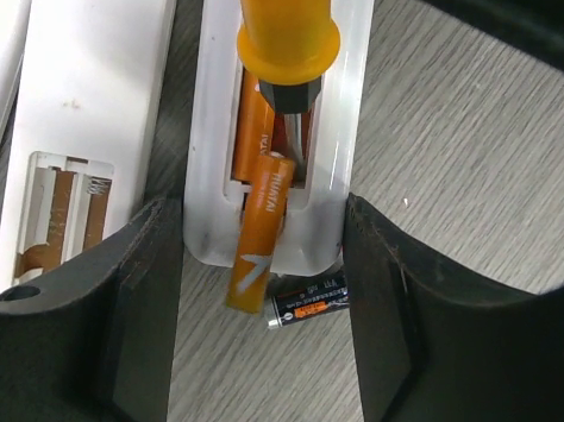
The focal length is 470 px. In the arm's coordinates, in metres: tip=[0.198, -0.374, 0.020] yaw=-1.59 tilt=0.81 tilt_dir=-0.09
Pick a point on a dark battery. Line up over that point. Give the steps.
Dark battery: at (309, 303)
Going straight down, the gripper lands at: (264, 205)
Offset right in the image ≈ 0.016 m
Offset up in the image ≈ -0.033 m
Image right, in the arm's axes = (cos(yaw), sin(yaw)) = (cos(-1.59), sin(-1.59)) = (-0.019, -1.000)
Image up, in the arm's axes = (-sin(yaw), cos(yaw)) = (1.000, -0.019)
Move = offset right × image right + offset up × image up = 0.016 × (-0.019, -1.000) + (-0.033) × (1.000, -0.019) = (-0.033, -0.015) m
Target = tip + move = (0.198, -0.374) + (-0.033, -0.015) = (0.165, -0.389) m
Length of the move = √((-0.033)² + (-0.015)²) = 0.036 m
Lined up to begin with (within 0.02 m)? 0.036 ≥ 0.02, so no
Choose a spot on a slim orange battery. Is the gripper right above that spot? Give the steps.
Slim orange battery: at (259, 246)
Going straight down, the gripper lands at: (264, 205)
Offset right in the image ≈ -0.002 m
Offset up in the image ≈ -0.007 m
Image right, in the arm's axes = (cos(yaw), sin(yaw)) = (cos(-1.59), sin(-1.59)) = (-0.019, -1.000)
Image up, in the arm's axes = (-sin(yaw), cos(yaw)) = (1.000, -0.019)
Move = offset right × image right + offset up × image up = -0.002 × (-0.019, -1.000) + (-0.007) × (1.000, -0.019) = (-0.007, 0.002) m
Target = tip + move = (0.198, -0.374) + (-0.007, 0.002) = (0.191, -0.372) m
Length of the move = √((-0.007)² + 0.002²) = 0.007 m
Lined up (within 0.02 m)? 0.007 < 0.02, so yes
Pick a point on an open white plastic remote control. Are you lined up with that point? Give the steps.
Open white plastic remote control: at (206, 99)
Going straight down, the gripper lands at: (264, 205)
Offset right in the image ≈ -0.017 m
Offset up in the image ≈ 0.034 m
Image right, in the arm's axes = (cos(yaw), sin(yaw)) = (cos(-1.59), sin(-1.59)) = (-0.019, -1.000)
Image up, in the arm's axes = (-sin(yaw), cos(yaw)) = (1.000, -0.019)
Move = offset right × image right + offset up × image up = -0.017 × (-0.019, -1.000) + 0.034 × (1.000, -0.019) = (0.034, 0.016) m
Target = tip + move = (0.198, -0.374) + (0.034, 0.016) = (0.232, -0.358) m
Length of the move = √(0.034² + 0.016²) = 0.038 m
Lined up (within 0.02 m)? 0.038 ≥ 0.02, so no
